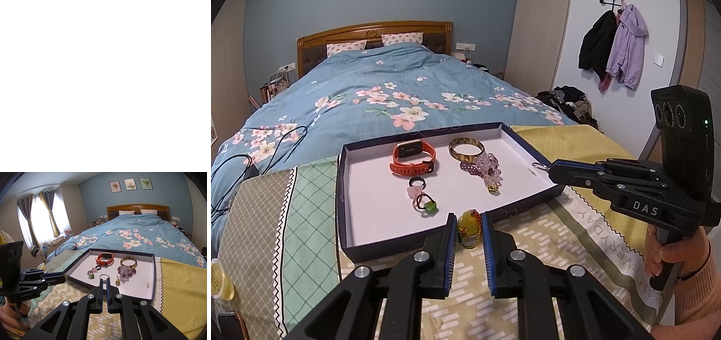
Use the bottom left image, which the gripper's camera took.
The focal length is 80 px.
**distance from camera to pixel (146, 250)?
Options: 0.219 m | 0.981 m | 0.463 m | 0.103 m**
0.463 m

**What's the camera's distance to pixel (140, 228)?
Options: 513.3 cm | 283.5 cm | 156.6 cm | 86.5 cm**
86.5 cm

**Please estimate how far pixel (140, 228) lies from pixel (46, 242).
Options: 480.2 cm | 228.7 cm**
228.7 cm

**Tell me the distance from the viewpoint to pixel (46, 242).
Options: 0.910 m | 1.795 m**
1.795 m

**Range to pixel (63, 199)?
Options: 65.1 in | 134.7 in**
65.1 in

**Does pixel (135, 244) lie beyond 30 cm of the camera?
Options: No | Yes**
Yes

